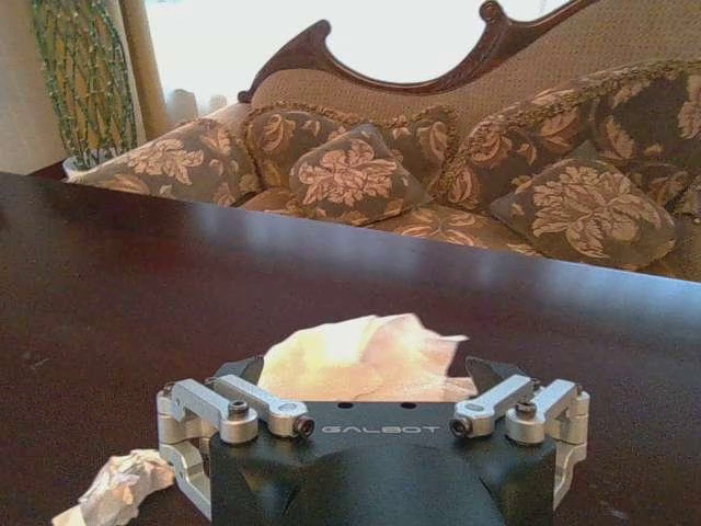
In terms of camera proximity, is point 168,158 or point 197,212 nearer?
point 197,212

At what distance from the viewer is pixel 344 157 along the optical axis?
130.0 cm

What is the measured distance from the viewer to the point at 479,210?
1.29 meters

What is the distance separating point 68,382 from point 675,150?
1410 mm

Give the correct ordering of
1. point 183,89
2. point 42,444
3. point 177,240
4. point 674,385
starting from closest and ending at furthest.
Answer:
point 42,444 < point 674,385 < point 177,240 < point 183,89

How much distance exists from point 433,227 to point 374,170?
239 mm

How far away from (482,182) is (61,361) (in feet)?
3.94

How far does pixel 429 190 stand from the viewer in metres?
1.37

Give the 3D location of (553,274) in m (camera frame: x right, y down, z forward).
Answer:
(0.188, 0.009, 0.383)

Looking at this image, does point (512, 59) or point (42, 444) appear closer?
point (42, 444)

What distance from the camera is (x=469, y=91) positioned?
143.7 cm

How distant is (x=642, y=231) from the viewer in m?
1.04

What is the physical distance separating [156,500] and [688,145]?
141.1cm

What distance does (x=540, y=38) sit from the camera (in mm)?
1329

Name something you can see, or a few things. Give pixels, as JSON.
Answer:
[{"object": "crumpled tissue wad", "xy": [366, 357]}]

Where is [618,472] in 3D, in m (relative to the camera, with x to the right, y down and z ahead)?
(0.149, 0.113, 0.231)

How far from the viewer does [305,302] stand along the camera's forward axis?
0.35 m

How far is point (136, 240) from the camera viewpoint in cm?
42.3
